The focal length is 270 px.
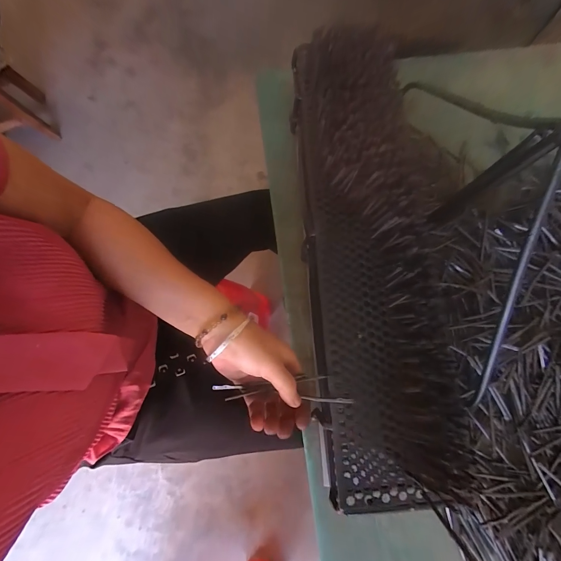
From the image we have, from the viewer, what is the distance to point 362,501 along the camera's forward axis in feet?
0.875

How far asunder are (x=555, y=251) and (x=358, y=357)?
1.161 ft

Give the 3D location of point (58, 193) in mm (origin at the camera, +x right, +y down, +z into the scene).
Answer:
(-223, -87, 271)

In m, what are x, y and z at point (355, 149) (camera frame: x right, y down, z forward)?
(0.091, -0.159, 0.329)

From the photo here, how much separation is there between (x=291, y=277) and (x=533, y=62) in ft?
1.972

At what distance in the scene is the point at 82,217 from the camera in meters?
0.281

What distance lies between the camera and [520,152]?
219 mm

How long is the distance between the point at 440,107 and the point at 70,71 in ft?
5.697

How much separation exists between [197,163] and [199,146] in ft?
0.291

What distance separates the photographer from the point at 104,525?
0.867 meters

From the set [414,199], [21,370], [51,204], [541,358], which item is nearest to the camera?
[21,370]

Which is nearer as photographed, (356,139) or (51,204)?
(51,204)

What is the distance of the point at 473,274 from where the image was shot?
402 mm

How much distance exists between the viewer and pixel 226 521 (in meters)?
0.844

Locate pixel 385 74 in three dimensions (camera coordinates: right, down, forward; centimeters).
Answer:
(14.3, -28.1, 36.8)

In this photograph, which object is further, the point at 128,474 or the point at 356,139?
the point at 128,474

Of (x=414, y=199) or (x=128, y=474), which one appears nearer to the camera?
(x=414, y=199)

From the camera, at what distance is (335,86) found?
353mm

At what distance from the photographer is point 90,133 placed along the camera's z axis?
4.149ft

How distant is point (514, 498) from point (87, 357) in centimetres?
50.7

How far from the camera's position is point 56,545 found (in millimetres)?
838

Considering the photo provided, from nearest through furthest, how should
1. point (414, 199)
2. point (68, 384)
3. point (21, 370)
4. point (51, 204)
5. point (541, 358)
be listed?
point (21, 370)
point (68, 384)
point (51, 204)
point (414, 199)
point (541, 358)

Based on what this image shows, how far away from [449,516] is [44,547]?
3.879ft
